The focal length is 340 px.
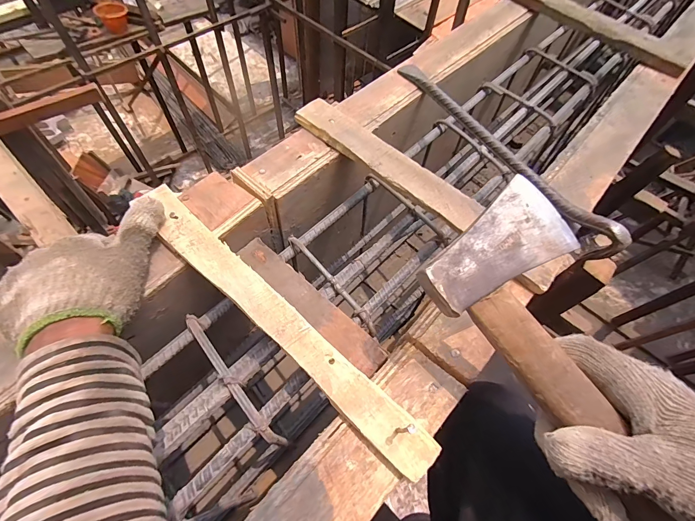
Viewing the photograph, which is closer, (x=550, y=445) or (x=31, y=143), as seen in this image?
(x=550, y=445)

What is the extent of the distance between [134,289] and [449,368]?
280mm

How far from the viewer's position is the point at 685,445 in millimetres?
186

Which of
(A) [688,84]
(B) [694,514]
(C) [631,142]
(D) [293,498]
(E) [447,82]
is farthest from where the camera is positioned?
(A) [688,84]

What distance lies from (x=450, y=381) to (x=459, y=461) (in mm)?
96

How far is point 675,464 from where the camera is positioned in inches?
7.09

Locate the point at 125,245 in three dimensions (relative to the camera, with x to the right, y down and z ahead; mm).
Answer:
(-193, -13, 294)

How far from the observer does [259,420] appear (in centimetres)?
30.8

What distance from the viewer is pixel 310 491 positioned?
24.6cm

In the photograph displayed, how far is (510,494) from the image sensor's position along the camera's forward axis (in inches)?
11.34

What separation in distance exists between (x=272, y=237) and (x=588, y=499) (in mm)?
376

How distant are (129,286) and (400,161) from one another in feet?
0.992

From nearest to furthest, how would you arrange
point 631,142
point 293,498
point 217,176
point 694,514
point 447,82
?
1. point 694,514
2. point 293,498
3. point 217,176
4. point 631,142
5. point 447,82

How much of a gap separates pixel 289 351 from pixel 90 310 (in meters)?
0.152

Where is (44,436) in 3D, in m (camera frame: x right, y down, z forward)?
(-0.179, 0.104, 0.200)

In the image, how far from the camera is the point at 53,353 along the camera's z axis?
227 mm

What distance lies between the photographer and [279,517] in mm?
238

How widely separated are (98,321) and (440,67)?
0.545m

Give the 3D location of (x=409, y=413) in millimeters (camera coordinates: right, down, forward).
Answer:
(50, 123, 272)

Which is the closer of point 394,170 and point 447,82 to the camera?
point 394,170

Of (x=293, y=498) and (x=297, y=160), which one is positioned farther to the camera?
(x=297, y=160)

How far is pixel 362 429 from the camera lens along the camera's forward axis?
254mm

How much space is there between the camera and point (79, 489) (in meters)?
0.189
